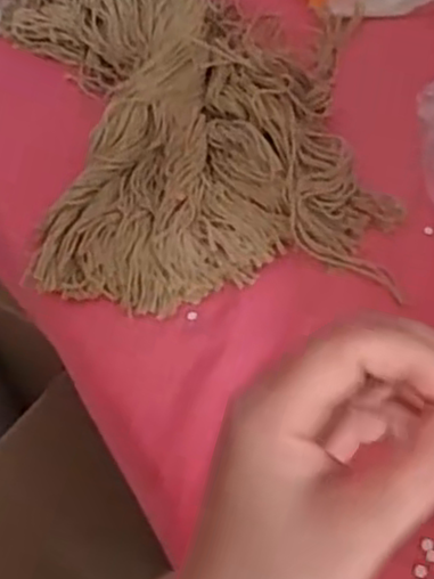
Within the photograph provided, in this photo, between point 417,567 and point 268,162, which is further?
point 268,162

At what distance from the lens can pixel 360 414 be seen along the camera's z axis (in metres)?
0.277

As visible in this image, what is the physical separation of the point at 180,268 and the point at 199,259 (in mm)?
12

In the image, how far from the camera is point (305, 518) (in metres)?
0.234

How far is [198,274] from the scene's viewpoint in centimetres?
44.6

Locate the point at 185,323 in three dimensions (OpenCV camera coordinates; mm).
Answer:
(-17, 18, 437)

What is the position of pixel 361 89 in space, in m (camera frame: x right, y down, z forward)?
(0.099, -0.137, 0.539)

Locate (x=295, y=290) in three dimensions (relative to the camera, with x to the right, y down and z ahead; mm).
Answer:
(43, 0, 438)

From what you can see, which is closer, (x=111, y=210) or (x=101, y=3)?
(x=111, y=210)

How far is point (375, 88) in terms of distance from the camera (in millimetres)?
540

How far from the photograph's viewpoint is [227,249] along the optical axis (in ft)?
1.442

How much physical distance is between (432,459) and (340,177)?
25.0 centimetres

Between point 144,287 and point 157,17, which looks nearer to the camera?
point 144,287

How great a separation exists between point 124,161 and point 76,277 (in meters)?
0.075

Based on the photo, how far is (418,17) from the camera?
1.903 ft

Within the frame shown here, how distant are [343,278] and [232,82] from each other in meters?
0.149

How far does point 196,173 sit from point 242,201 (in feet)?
0.102

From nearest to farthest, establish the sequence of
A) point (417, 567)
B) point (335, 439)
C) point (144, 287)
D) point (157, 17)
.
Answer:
point (335, 439) < point (417, 567) < point (144, 287) < point (157, 17)

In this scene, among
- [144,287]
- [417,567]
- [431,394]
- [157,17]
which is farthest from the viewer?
[157,17]

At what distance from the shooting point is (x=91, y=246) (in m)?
0.459

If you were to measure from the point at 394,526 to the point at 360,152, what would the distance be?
0.327m

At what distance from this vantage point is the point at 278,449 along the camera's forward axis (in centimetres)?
24.1

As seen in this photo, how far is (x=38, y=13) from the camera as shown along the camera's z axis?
0.592 metres
